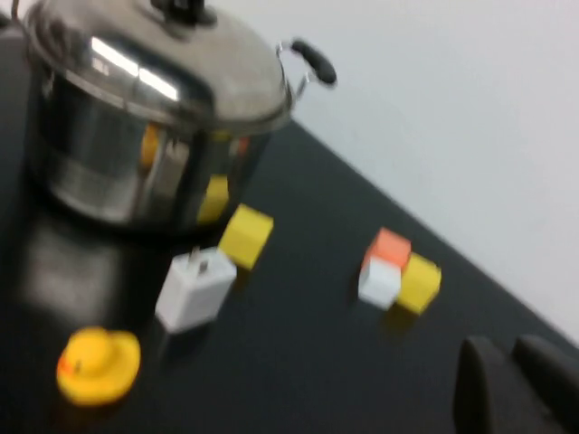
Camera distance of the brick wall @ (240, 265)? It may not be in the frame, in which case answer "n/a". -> n/a
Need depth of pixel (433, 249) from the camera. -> 66 centimeters.
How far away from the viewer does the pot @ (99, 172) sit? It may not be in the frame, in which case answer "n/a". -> 44 centimeters.
